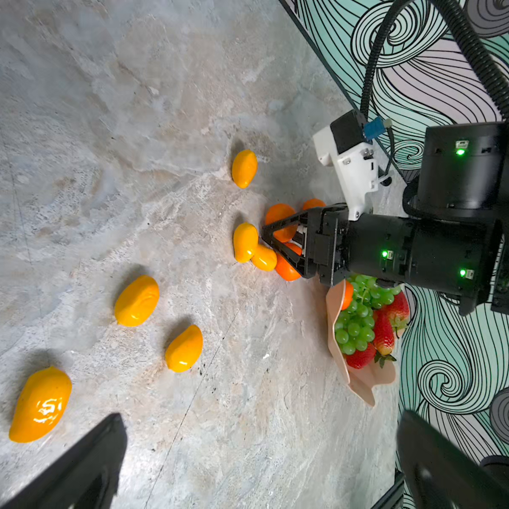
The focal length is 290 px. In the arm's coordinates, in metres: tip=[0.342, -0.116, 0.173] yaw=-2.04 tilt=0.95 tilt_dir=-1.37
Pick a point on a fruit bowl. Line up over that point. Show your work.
Fruit bowl: at (360, 380)
Spot straight below the gripper: (93, 345)
Error right in the image ~ 0.363 m
Error up in the image ~ -0.104 m
Image right, in the arm's axes = (cos(yaw), sin(yaw)) = (cos(-2.04), sin(-2.04)) = (-0.452, -0.892)
Image up, in the arm's axes = (-sin(yaw), cos(yaw)) = (0.892, -0.452)
Move = error right * image right + error up * image up = 0.363 * (-0.452, -0.892) + (-0.104) * (0.892, -0.452) = (-0.257, -0.277) m
New position = tip + move = (0.342, -0.116) + (-0.257, -0.277) = (0.085, -0.393) m
Distance to move = sqrt((-0.257)**2 + (-0.277)**2) = 0.378 m
Lined up before the move (within 0.02 m)? 0.378 >= 0.02, so no
